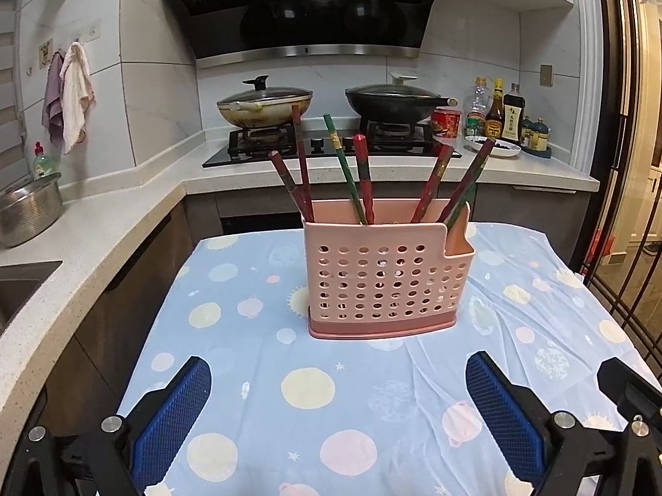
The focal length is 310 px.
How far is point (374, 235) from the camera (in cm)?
28.7
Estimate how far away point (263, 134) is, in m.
0.96
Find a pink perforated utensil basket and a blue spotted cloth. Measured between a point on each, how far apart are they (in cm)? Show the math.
Pink perforated utensil basket: pixel (392, 276), depth ≈ 31.5 cm
Blue spotted cloth: pixel (353, 451), depth ≈ 24.0 cm
Difference in the image plane ≈ 15.7 cm
Depth difference = 31.5 - 24.0 = 7.5 cm
Distance = √(difference in the image plane² + depth difference²) = √(15.7² + 7.5²) = 17.4 cm
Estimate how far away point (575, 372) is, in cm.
28.4
